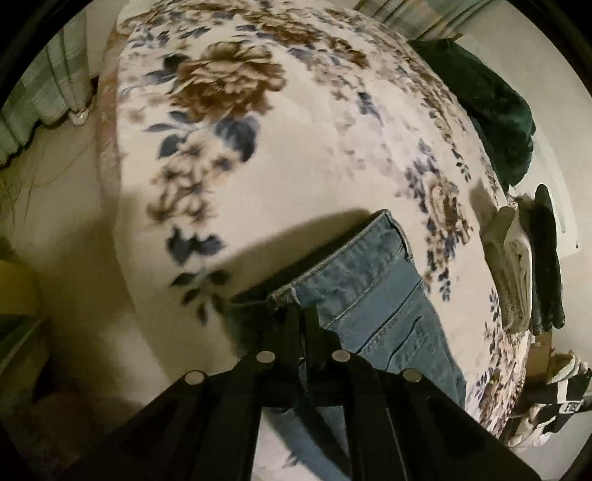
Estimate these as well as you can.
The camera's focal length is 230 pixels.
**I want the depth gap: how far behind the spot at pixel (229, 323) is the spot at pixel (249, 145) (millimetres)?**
Close to 47 mm.

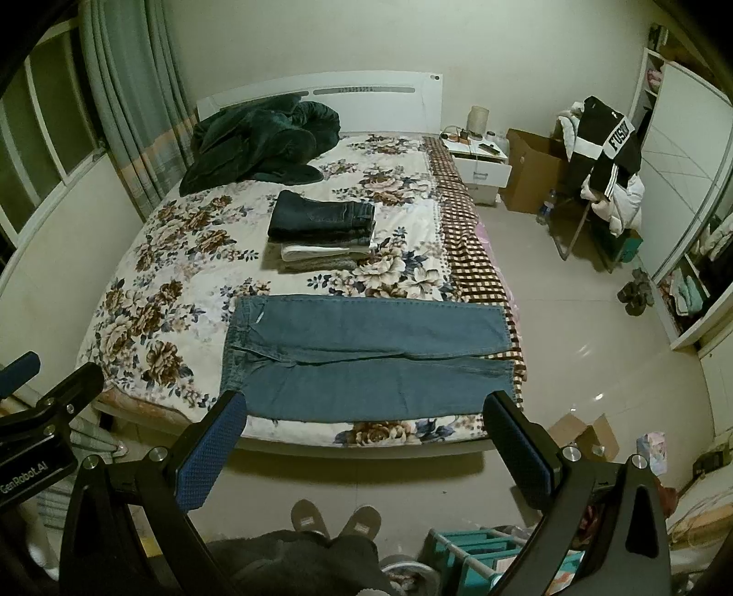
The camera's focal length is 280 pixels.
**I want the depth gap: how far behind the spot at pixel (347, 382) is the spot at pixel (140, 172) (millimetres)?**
Close to 419 mm.

